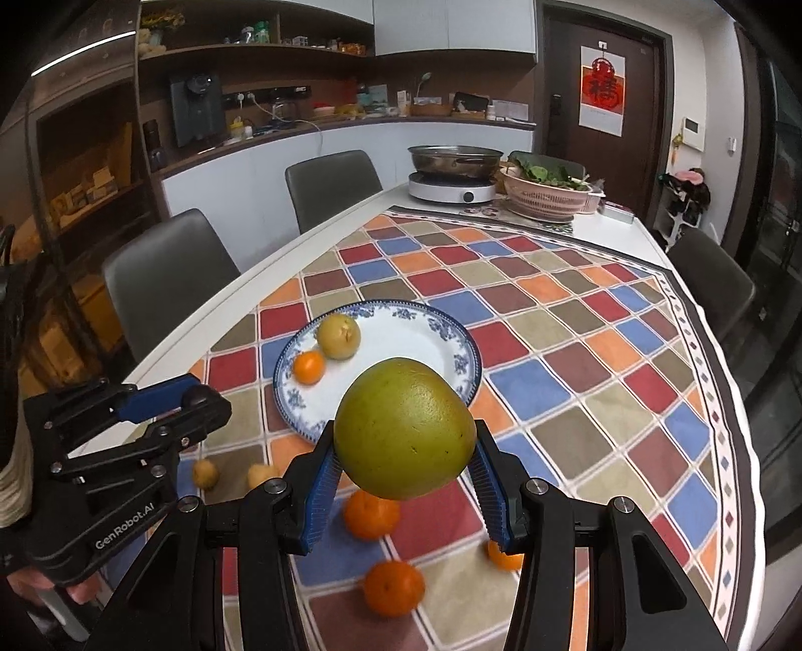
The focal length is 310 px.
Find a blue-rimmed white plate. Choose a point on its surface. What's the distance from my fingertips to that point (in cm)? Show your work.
Where the fingertips would meet: pixel (408, 429), depth ≈ 12.9 cm
Blue-rimmed white plate: pixel (396, 328), depth ≈ 36.8 cm
Ahead = object depth − fingertip depth = 36.8 − 12.9 = 23.9 cm
Right of the fingertips ≈ -1.2 cm
Down from the fingertips ≈ -5.6 cm
Straight-line distance = √(ahead² + right² + down²) = √(23.9² + (-1.2)² + (-5.6)²) = 24.6 cm
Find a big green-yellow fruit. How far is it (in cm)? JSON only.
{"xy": [405, 434], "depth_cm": 8.4}
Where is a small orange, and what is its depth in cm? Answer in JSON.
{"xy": [394, 586], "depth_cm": 14.4}
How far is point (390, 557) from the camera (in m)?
0.185
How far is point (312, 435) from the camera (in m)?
0.251
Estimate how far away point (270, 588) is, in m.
0.040
